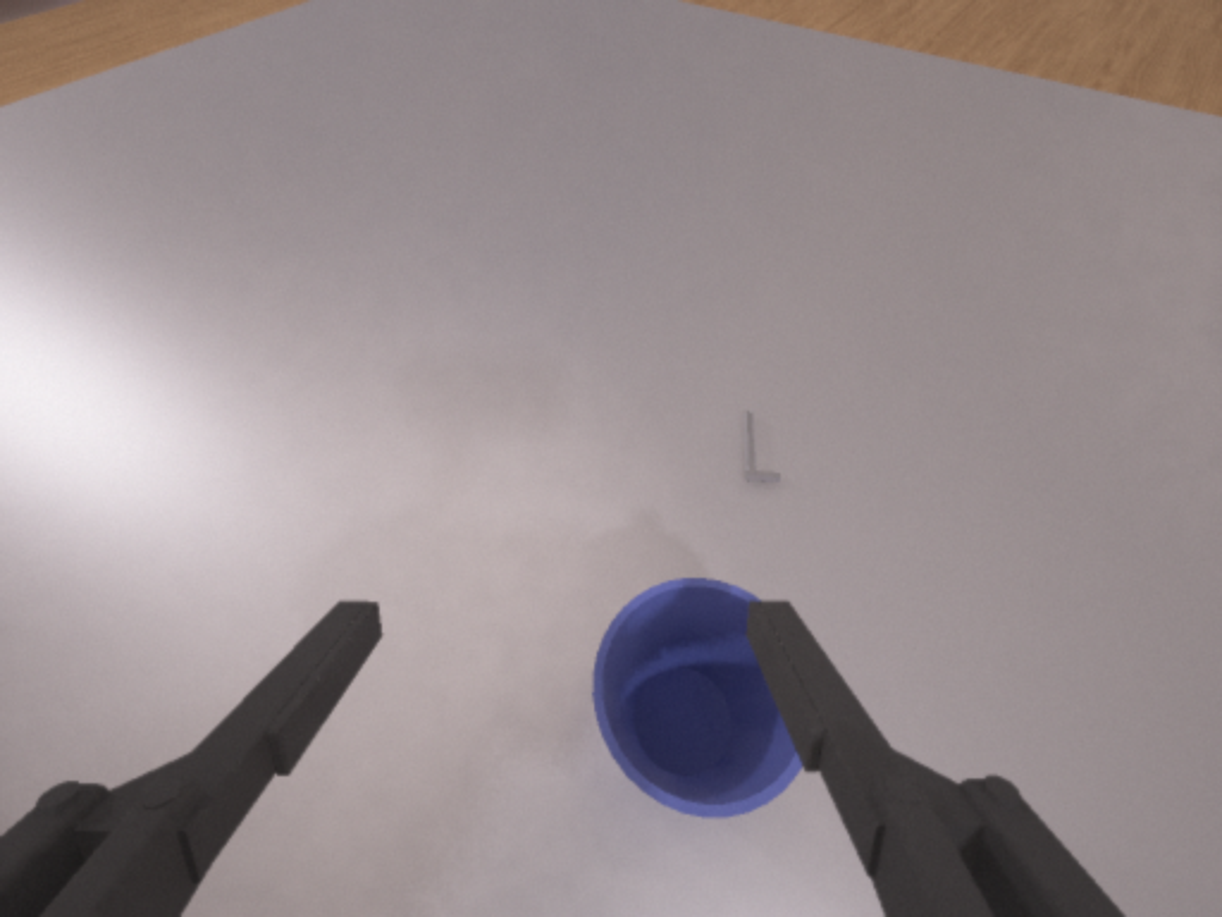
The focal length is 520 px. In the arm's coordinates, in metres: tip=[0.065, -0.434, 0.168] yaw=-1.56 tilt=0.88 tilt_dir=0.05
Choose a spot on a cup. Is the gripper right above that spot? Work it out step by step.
Cup: at (690, 700)
Spot straight below the gripper: (592, 697)
Offset right in the picture ≈ 0.043 m
Offset up in the picture ≈ -0.002 m
Picture right, in the arm's axes = (cos(yaw), sin(yaw)) = (cos(-1.56), sin(-1.56)) = (0.011, -1.000)
Picture up, in the arm's axes = (-sin(yaw), cos(yaw)) = (1.000, 0.011)
Move = offset right * picture right + offset up * picture up = 0.043 * (0.011, -1.000) + (-0.002) * (1.000, 0.011) = (-0.002, -0.043) m
Goal = tip + move = (0.065, -0.434) + (-0.002, -0.043) = (0.063, -0.477) m
Distance to move = sqrt((-0.002)^2 + (-0.043)^2) = 0.043 m
Lined up (within 0.02 m)? 0.043 >= 0.02, so no
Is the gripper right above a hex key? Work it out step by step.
Hex key: at (753, 454)
Spot straight below the gripper: (592, 697)
Offset right in the picture ≈ 0.089 m
Offset up in the picture ≈ 0.125 m
Picture right, in the arm's axes = (cos(yaw), sin(yaw)) = (cos(-1.56), sin(-1.56)) = (0.011, -1.000)
Picture up, in the arm's axes = (-sin(yaw), cos(yaw)) = (1.000, 0.011)
Move = offset right * picture right + offset up * picture up = 0.089 * (0.011, -1.000) + 0.125 * (1.000, 0.011) = (0.126, -0.088) m
Goal = tip + move = (0.065, -0.434) + (0.126, -0.088) = (0.191, -0.522) m
Distance to move = sqrt(0.126^2 + (-0.088)^2) = 0.154 m
Lined up (within 0.02 m)? 0.154 >= 0.02, so no
